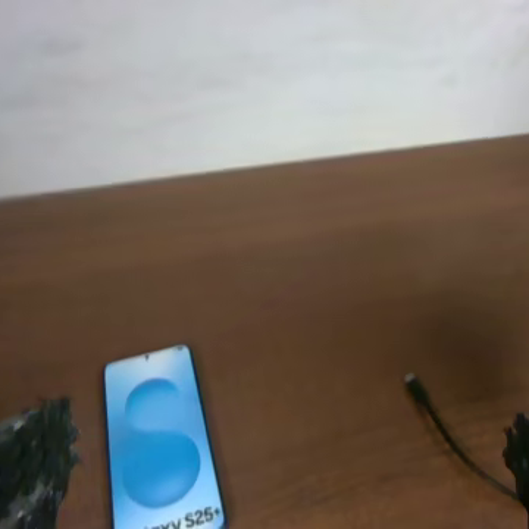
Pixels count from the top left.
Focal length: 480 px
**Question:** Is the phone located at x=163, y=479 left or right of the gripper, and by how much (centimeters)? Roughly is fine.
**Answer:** left 10cm

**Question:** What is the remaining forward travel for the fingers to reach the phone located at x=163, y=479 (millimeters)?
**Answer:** 169mm

